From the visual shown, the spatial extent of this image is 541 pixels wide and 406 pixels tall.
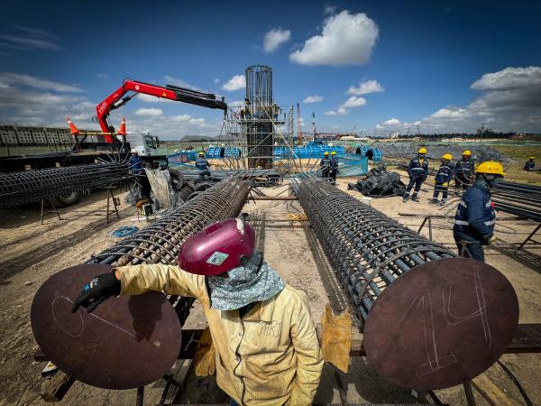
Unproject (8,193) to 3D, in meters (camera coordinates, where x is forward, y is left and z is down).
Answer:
(5.68, 6.51, -0.24)

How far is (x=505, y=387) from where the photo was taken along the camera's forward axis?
255cm

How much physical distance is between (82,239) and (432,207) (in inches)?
484

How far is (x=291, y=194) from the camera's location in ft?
29.9

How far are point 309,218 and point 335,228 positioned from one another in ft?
4.80

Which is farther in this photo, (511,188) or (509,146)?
(509,146)

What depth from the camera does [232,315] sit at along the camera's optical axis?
1.36 meters

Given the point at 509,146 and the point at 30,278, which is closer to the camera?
the point at 30,278

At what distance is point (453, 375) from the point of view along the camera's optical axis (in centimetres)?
161

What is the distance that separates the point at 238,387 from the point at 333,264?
161cm

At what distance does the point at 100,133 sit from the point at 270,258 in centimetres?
832

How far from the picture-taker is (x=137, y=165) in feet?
29.1

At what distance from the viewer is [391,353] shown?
1554mm

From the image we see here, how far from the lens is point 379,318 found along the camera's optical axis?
149cm

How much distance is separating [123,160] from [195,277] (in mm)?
11491

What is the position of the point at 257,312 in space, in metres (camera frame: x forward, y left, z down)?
(1.29, 0.07, 0.62)

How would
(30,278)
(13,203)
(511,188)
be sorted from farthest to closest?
(511,188) → (13,203) → (30,278)

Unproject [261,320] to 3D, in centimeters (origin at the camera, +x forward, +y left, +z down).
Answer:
(130, 5, 67)

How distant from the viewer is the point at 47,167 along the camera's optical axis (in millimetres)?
9180

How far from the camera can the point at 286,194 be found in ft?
37.9

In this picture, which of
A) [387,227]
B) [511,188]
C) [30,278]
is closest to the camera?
[387,227]

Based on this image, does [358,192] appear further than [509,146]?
No

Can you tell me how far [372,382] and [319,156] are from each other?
22020 mm
